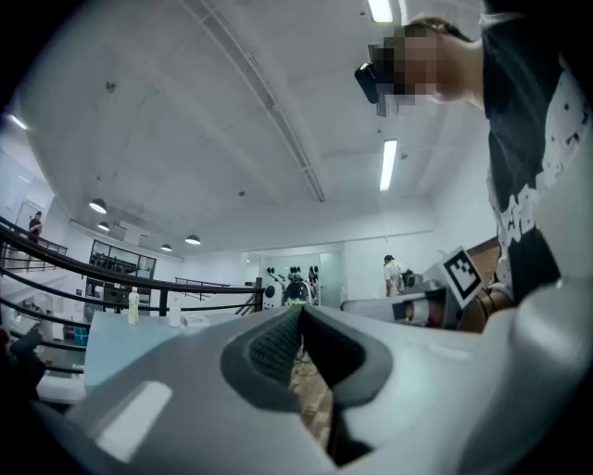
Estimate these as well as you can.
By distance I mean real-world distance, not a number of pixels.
| dist point [299, 172] to point [325, 170] | 0.64 m |
| measured depth of point [359, 121] | 1.89 m |
| point [359, 121] to point [325, 150] dist | 0.87 m |
